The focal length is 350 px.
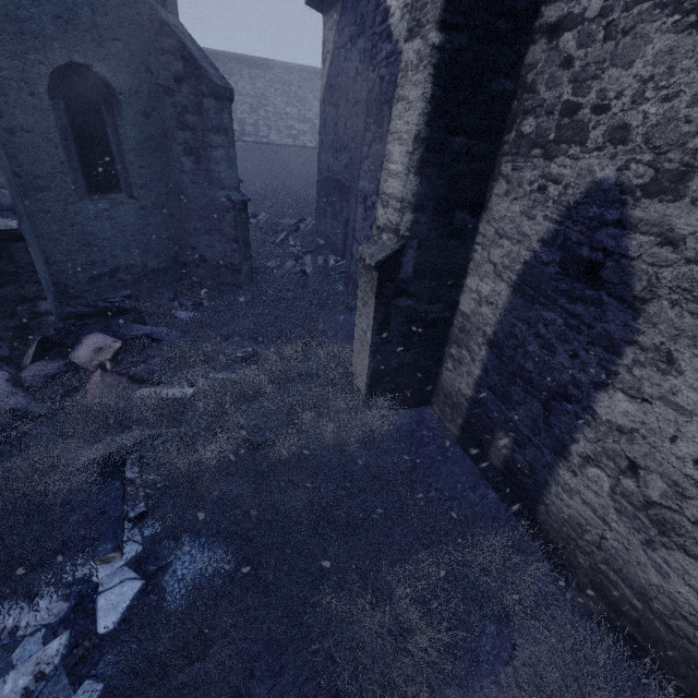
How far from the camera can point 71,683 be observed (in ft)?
8.01

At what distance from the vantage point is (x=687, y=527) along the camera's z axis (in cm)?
236

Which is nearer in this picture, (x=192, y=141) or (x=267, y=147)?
(x=192, y=141)

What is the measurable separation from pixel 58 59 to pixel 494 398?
7.60 metres

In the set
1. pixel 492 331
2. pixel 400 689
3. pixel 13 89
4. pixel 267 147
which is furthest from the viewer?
pixel 267 147

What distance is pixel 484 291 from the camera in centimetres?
405

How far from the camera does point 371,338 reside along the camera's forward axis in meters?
4.45

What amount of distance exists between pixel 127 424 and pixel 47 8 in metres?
5.77

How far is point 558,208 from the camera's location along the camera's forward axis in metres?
3.07

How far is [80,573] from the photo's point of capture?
9.71 ft

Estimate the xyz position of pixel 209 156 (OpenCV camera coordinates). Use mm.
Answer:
(-2635, -3648, 6613)

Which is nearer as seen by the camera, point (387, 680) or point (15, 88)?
point (387, 680)

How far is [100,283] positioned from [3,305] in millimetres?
2060

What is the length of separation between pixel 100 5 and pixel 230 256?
4.07 m

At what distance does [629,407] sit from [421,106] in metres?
3.12

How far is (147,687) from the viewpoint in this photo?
2.32 metres

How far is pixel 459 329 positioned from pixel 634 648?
3280 mm

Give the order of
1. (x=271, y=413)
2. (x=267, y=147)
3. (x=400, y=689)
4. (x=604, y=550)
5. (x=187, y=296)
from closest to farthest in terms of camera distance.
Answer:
(x=400, y=689) < (x=604, y=550) < (x=271, y=413) < (x=187, y=296) < (x=267, y=147)

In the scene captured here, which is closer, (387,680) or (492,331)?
(387,680)

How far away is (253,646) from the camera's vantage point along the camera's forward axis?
8.45 ft

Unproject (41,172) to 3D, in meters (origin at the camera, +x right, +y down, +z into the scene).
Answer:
(-4.65, -2.67, 5.29)

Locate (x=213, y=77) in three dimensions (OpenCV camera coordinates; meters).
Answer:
(-2.34, -4.67, 6.02)

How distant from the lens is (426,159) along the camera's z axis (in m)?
3.51
